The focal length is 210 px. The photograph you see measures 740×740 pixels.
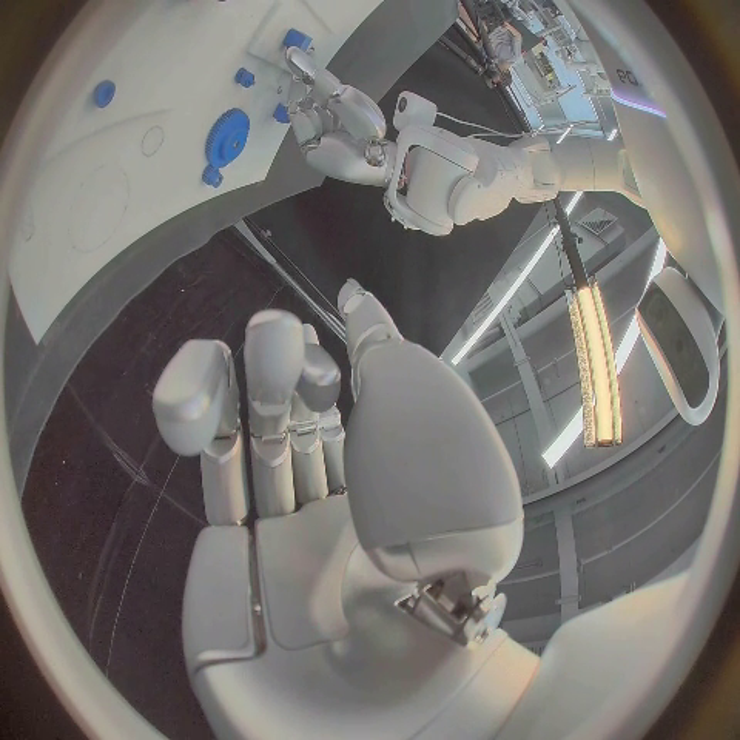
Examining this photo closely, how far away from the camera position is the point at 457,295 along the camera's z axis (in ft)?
4.33

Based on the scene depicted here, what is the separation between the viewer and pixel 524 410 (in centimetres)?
219.9

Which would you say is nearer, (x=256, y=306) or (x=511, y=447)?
(x=256, y=306)

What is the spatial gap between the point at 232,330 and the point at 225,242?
0.30 m

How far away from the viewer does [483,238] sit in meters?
1.15

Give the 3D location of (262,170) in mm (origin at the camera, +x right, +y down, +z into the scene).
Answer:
(-180, -287, 284)

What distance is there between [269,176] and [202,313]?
48.3 cm

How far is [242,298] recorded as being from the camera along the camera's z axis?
2.303 feet

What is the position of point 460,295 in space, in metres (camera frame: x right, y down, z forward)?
(0.680, -0.413, 1.323)

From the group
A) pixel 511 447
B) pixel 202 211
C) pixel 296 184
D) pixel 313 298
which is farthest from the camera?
pixel 511 447

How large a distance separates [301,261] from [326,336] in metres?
0.36

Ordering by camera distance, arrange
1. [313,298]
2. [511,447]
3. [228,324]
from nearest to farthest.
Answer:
[228,324]
[313,298]
[511,447]

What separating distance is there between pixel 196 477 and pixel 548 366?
3.35 metres

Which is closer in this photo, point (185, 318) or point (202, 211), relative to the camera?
point (202, 211)

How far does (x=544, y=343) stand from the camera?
7.281 ft

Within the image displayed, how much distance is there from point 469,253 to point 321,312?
101.8 cm

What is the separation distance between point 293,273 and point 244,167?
2.379 feet

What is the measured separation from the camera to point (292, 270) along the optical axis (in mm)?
931

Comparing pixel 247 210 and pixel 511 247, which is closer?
pixel 247 210

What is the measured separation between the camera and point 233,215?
0.31 m

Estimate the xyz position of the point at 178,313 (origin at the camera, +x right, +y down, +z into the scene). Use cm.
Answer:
(-62.0, -14.9, 52.6)

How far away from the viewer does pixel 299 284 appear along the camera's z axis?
0.94 meters

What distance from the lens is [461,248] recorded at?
1.18 metres
